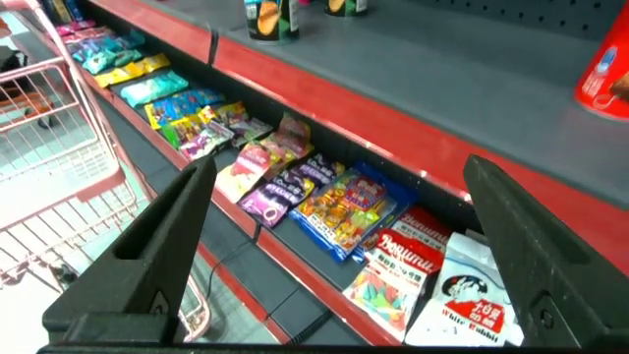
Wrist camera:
How much distance separates the camera from the spot at pixel column 179, row 156?
a. 91 centimetres
b. 759 centimetres
c. 374 centimetres
d. 184 centimetres
a. 91 centimetres
The spot at pixel column 585, row 275 is how far from the camera?
a. 4 centimetres
b. 31 centimetres
c. 15 centimetres
d. 7 centimetres
d. 7 centimetres
If you measured from the camera, would the spot at pixel column 29, row 295 or the spot at pixel column 314, row 80 be closer?
a. the spot at pixel column 314, row 80
b. the spot at pixel column 29, row 295
a. the spot at pixel column 314, row 80
Give me the depth of the spot at pixel column 319, row 153.
a. 89 centimetres
b. 161 centimetres
a. 89 centimetres
